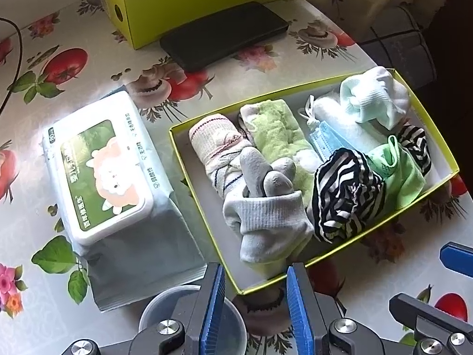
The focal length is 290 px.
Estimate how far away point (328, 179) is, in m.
0.23
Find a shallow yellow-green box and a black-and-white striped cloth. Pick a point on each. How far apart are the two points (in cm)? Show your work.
Shallow yellow-green box: at (248, 280), depth ≈ 22.3 cm
Black-and-white striped cloth: at (349, 194), depth ≈ 22.3 cm
Offset in the image plane ≈ 10.6 cm
Depth offset = 22.3 - 22.3 = 0.0 cm
Straight-line distance = sqrt(offset in the image plane^2 + depth offset^2) = sqrt(10.6^2 + 0.0^2) = 10.6 cm
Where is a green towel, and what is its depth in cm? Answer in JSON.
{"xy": [394, 164], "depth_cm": 22.8}
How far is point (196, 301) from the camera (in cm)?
9.5
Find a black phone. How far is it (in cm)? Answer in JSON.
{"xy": [201, 41], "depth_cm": 31.3}
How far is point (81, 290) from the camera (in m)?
0.22
